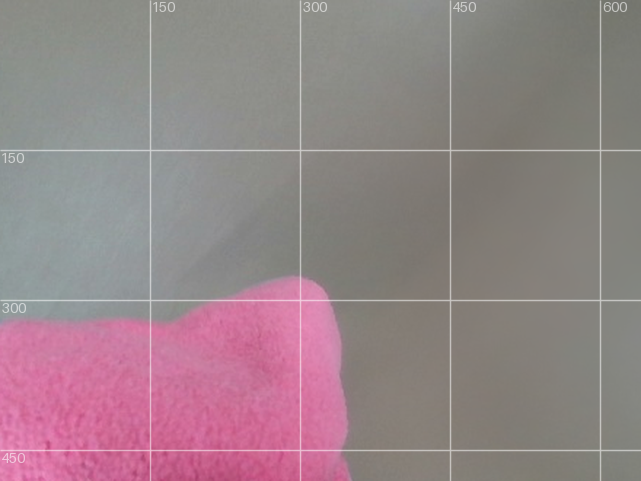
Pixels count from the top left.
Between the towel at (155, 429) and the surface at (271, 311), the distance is 5.0 cm.
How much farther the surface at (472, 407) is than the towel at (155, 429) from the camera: 27.6 cm.
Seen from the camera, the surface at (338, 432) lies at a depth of 13.4 cm.
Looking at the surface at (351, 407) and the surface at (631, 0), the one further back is the surface at (631, 0).
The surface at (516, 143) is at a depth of 46.4 cm.
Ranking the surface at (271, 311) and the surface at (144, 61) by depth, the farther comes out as the surface at (144, 61).
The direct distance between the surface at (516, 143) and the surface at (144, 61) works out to 29.1 cm.
